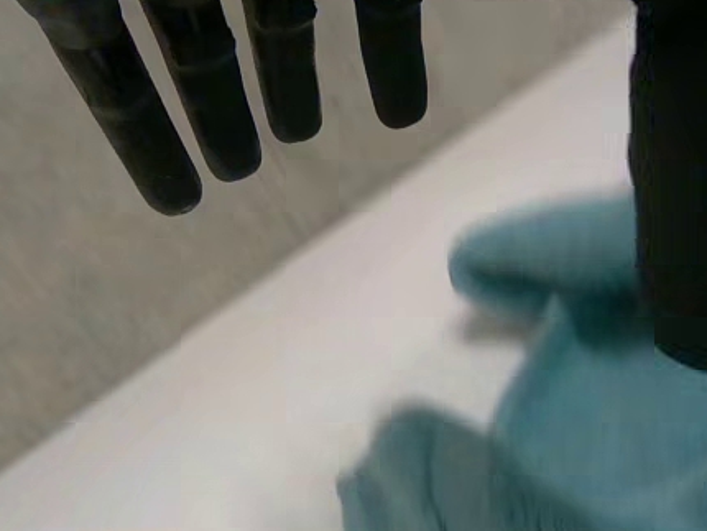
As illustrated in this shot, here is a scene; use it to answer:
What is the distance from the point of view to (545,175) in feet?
1.811

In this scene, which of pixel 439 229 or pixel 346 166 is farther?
pixel 346 166

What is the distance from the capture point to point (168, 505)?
0.398 meters

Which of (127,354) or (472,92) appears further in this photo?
(472,92)

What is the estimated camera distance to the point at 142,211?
62.8 centimetres

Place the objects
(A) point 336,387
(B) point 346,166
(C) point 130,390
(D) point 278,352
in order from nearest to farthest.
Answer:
(A) point 336,387, (D) point 278,352, (C) point 130,390, (B) point 346,166

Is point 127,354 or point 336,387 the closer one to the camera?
point 336,387

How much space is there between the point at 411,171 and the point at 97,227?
33.4 centimetres

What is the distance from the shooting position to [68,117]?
593 millimetres

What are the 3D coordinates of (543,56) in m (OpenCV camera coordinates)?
(0.235, -0.257, 0.793)

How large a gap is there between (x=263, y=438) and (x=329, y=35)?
44.2cm

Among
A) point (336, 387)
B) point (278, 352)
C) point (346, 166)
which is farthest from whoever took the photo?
point (346, 166)

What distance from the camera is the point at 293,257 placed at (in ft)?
2.269

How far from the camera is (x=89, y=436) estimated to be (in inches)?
22.24

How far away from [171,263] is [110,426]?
166 mm

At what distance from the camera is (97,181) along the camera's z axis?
0.609 meters

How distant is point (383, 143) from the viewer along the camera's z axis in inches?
28.39

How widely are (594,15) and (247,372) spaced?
0.641 metres

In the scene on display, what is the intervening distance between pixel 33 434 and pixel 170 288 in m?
0.184

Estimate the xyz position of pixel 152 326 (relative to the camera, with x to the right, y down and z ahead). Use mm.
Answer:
(-197, 61, 645)

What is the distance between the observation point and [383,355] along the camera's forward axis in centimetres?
42.4

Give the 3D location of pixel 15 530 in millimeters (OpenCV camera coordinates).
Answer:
(-250, 196, 481)

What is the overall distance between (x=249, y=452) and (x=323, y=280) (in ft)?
0.720
